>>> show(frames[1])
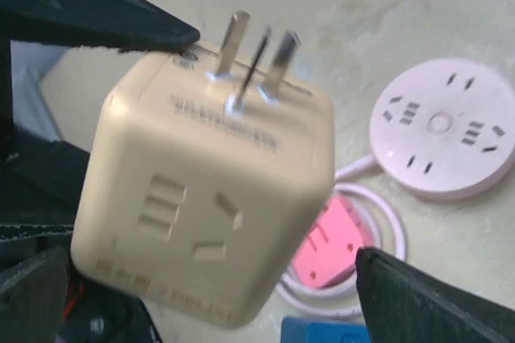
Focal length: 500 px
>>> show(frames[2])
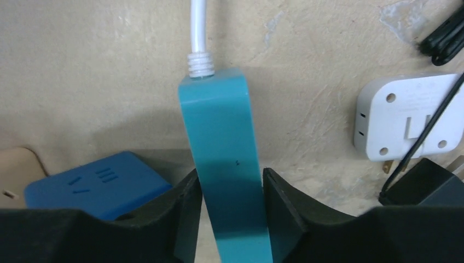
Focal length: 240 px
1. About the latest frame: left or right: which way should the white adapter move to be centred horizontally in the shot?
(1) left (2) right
1
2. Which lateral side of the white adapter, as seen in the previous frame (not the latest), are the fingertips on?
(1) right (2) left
2
